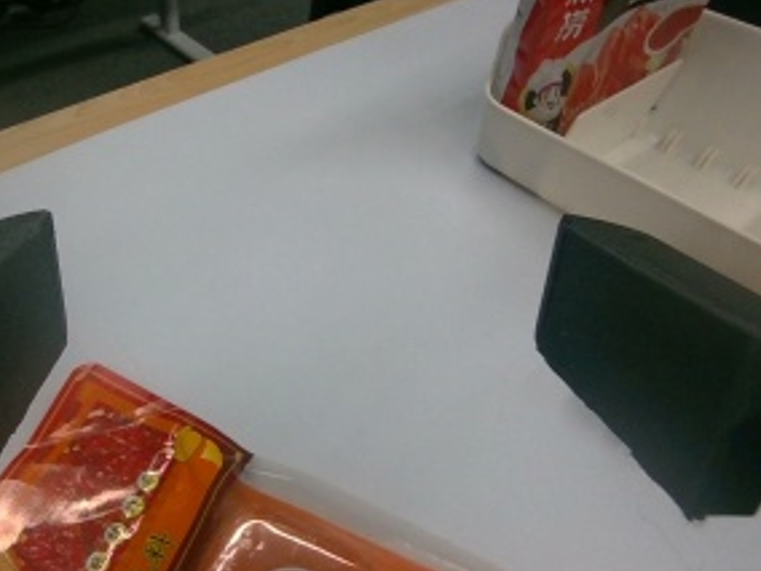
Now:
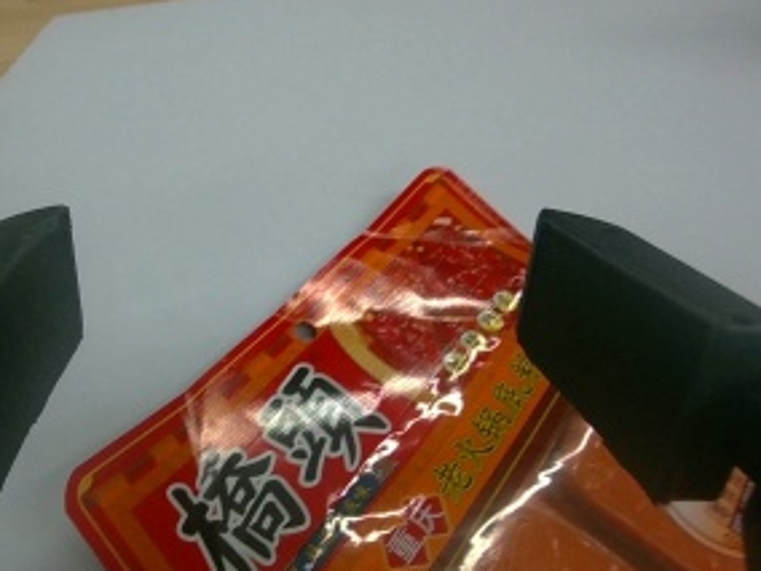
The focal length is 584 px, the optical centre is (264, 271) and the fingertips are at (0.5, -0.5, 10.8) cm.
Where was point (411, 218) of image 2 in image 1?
[66, 419]
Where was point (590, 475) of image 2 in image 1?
out of view
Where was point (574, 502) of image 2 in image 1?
out of view
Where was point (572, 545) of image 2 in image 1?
out of view
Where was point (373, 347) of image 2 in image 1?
[24, 570]
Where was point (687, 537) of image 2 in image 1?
out of view
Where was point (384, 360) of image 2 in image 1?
out of view
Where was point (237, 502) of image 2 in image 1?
out of view
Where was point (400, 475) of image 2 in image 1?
out of view
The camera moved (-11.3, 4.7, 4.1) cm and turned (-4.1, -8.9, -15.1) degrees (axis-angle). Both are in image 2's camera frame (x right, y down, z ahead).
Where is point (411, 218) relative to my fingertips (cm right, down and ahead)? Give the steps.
Match in image 1: (66, 419)
Lens distortion: small
With the camera's turn undone = (66, 419) rotated by (4.1, 8.9, 15.1) degrees = (139, 329)
Parallax in x = 139 - 411 = -272 px
Pixels from centre = 139 - 264 = -125 px
Depth = (focal length * move right - pixels from centre * move ahead) / parallax = (584 * (-11.3) - (-125) * 4.1) / (-272) = (-6599.2 - (-512.5)) / (-272) = -6086.7 / (-272) = 22.4 cm
Right of the camera = (x - centre x) * depth / focal length = (411 - 264) * 22.4 / 584 = 5.6 cm
Down from the camera = (y - centre y) * depth / focal length = (218 - 271) * 22.4 / 584 = -2.0 cm
From the fingertips = (right, down, depth) - fingertips = (5.6, -2.0, 22.4) - (0.5, -0.5, 10.8) = (5.1, -1.5, 11.6) cm
Between the fingers? no
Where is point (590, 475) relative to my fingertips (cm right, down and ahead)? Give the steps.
Match in image 1: out of view, so can't triangulate
Estimated depth ~ 15.9 cm
Right of the camera = (x - centre x) * depth / focal length = (590 - 264) * 15.9 / 584 = 8.9 cm
Down from the camera = (y - centre y) * depth / focal length = (475 - 271) * 15.9 / 584 = 5.6 cm
From the fingertips = (right, down, depth) - fingertips = (8.9, 5.6, 15.9) - (0.5, -0.5, 10.8) = (8.4, 6.1, 5.1) cm
Between the fingers? no
